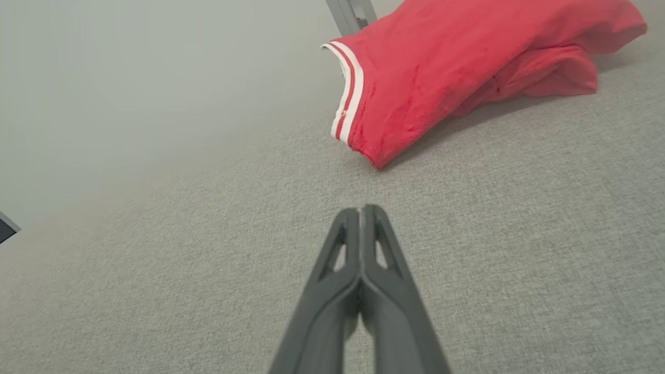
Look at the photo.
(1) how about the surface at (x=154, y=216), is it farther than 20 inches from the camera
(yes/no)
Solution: no
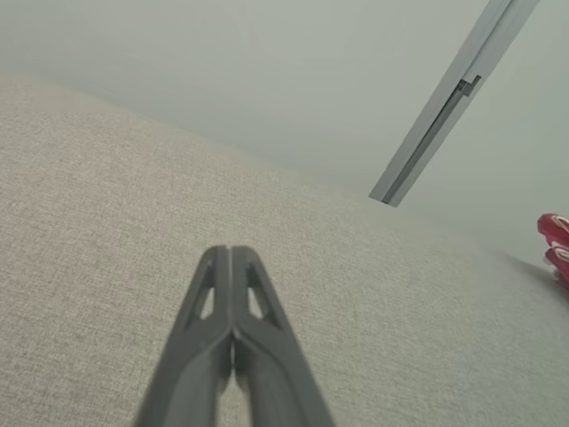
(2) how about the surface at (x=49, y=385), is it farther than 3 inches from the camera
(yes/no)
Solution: yes
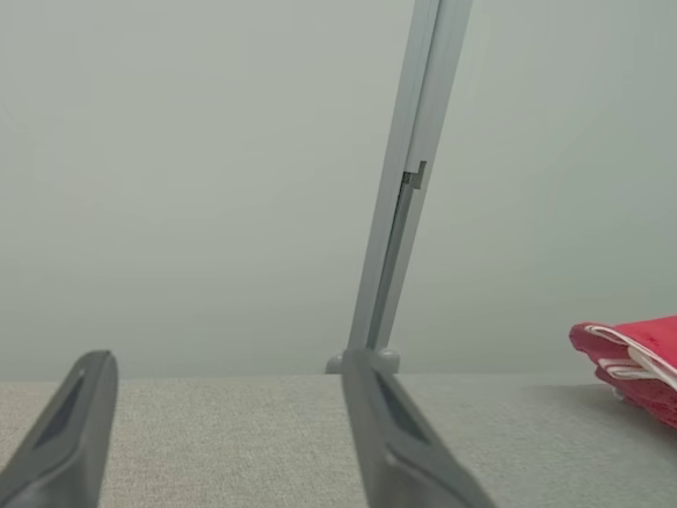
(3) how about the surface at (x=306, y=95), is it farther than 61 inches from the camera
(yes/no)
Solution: no
